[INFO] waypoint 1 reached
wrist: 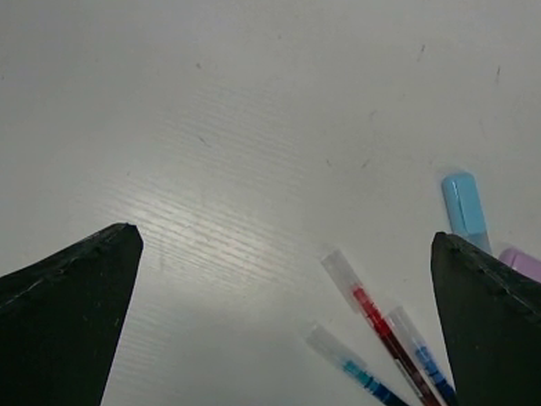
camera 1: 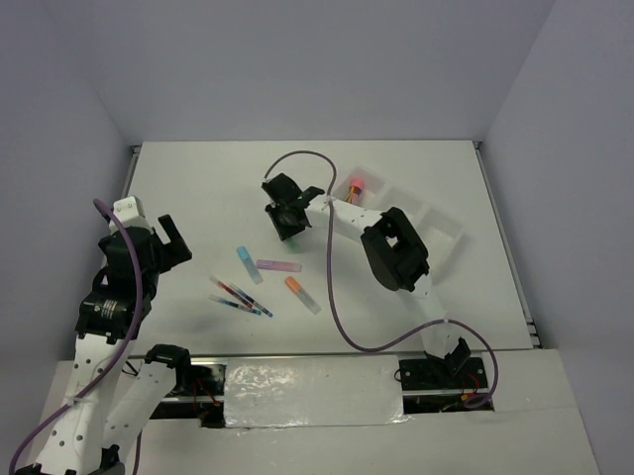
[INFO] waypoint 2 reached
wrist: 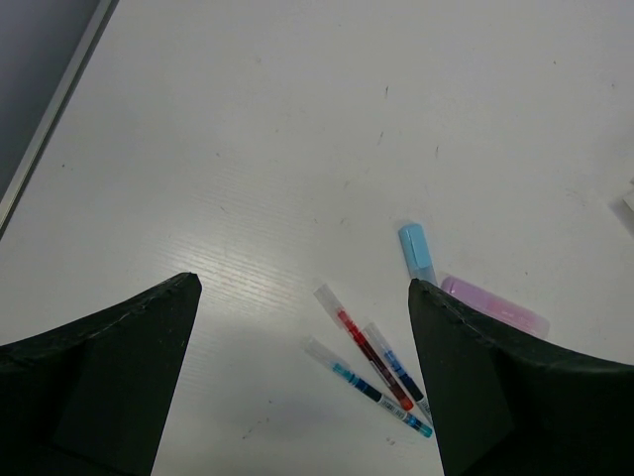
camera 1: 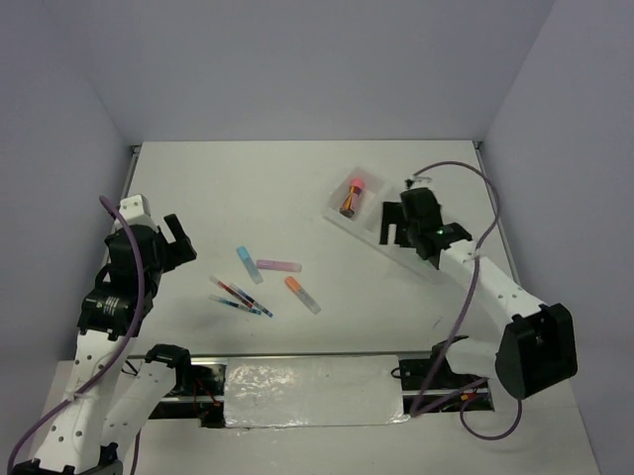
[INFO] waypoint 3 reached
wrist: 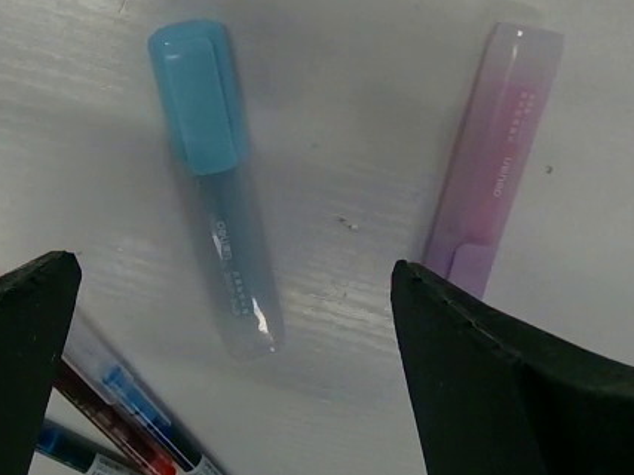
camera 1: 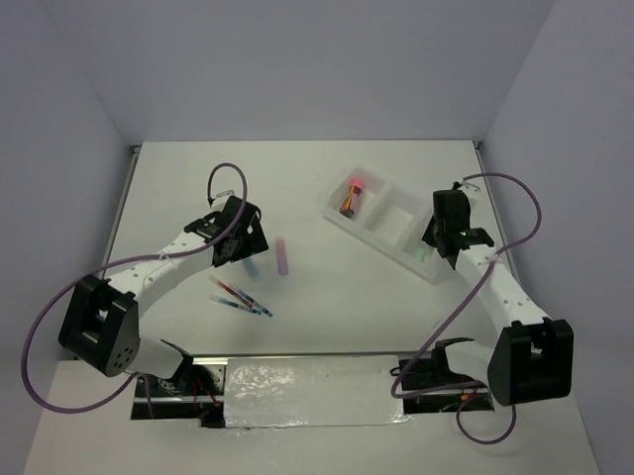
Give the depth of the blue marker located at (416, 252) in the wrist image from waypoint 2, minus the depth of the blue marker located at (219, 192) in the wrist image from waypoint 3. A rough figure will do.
186 mm

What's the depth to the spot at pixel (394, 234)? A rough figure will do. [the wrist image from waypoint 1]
381 mm

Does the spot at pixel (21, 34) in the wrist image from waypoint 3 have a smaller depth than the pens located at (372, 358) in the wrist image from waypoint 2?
yes

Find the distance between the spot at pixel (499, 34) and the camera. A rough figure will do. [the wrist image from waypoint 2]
464 mm

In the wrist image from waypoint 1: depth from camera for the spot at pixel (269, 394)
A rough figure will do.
358 mm

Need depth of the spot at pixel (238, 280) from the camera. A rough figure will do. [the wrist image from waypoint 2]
361 mm

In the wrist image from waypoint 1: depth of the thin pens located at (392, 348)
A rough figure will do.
366 mm

